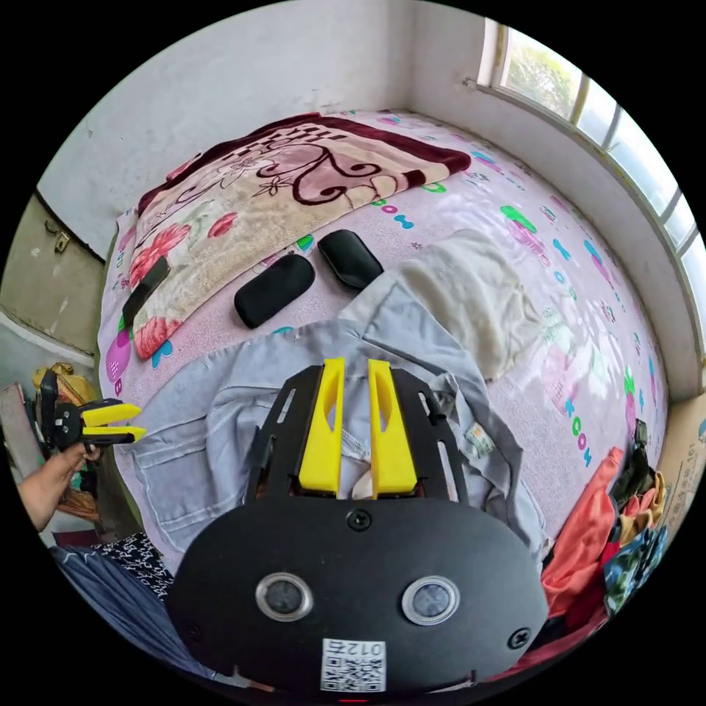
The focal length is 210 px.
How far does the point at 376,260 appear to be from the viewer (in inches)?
14.24

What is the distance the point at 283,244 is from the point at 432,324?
1.094ft

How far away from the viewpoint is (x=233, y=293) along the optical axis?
36.1 centimetres

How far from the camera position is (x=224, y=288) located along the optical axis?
1.197ft

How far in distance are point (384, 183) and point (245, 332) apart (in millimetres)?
486

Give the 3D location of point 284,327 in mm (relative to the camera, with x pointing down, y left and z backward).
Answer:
(-51, 118, -335)

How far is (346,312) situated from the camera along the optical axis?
11.75 inches

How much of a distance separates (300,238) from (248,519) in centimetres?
47.2

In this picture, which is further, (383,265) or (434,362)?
(383,265)

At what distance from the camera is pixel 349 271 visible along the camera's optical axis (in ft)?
1.13

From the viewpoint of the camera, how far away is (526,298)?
1.045 feet

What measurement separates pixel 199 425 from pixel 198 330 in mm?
188

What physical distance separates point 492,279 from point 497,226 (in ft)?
1.11

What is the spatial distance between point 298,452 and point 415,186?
0.68m

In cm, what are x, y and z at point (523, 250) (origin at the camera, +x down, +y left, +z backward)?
(-29.8, -47.3, -40.9)

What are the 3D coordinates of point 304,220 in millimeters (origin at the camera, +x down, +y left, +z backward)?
(-292, 108, -376)

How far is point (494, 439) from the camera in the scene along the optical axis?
10.26 inches

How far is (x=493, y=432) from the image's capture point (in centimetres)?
25.6

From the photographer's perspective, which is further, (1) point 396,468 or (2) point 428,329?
(2) point 428,329

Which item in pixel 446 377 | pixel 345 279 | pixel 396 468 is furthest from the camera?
pixel 345 279

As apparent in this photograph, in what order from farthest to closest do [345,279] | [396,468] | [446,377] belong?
1. [345,279]
2. [446,377]
3. [396,468]

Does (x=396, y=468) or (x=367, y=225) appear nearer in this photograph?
(x=396, y=468)

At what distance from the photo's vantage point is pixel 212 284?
1.088 feet
